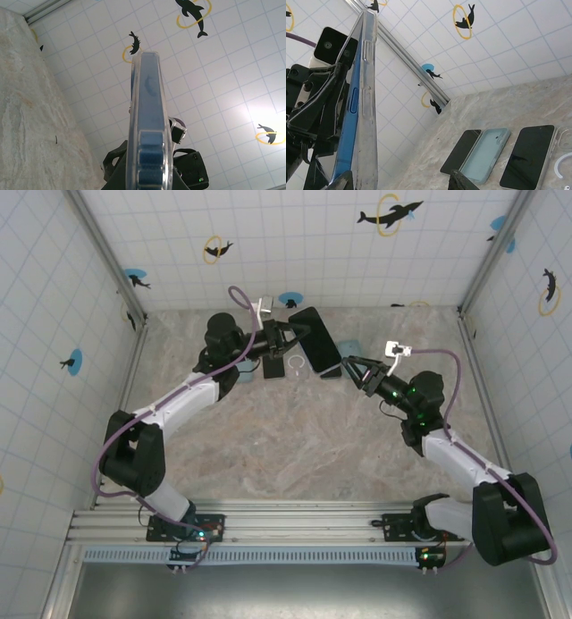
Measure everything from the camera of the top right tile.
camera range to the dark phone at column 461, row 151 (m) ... 0.563
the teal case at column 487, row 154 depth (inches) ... 19.4
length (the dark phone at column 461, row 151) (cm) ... 14.6
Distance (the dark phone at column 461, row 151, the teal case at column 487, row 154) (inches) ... 3.2
